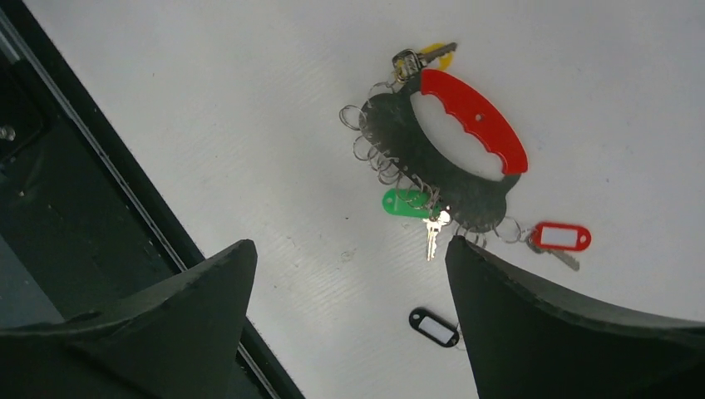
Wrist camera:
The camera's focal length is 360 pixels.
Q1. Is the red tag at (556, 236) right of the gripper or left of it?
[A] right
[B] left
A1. [A] right

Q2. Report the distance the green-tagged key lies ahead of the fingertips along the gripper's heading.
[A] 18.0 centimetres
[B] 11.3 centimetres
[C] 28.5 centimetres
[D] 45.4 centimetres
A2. [B] 11.3 centimetres

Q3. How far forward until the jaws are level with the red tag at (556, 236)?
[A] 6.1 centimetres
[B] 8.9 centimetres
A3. [B] 8.9 centimetres

